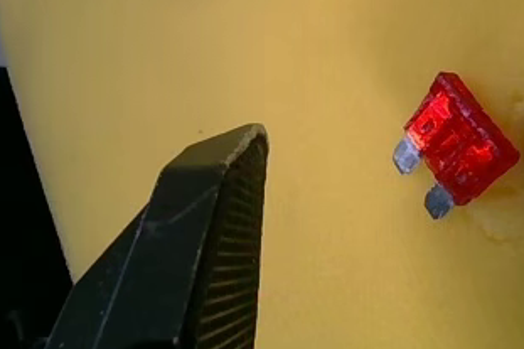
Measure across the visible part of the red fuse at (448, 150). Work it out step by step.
True span ≈ 1.7 cm
Endpoints: (416, 110), (482, 192)
Span in pixels = sqrt((482 - 416)^2 + (192 - 110)^2) = 105 px
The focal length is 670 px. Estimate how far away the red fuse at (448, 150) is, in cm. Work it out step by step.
Depth = focal length * true span / span in pixels = 670 * 1.7 / 105 = 10.8 cm
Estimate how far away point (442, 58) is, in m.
0.12
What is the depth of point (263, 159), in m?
0.11
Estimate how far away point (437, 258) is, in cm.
11.2
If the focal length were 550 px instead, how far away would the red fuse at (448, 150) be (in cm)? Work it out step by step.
Depth = focal length * true span / span in pixels = 550 * 1.7 / 105 = 8.9 cm
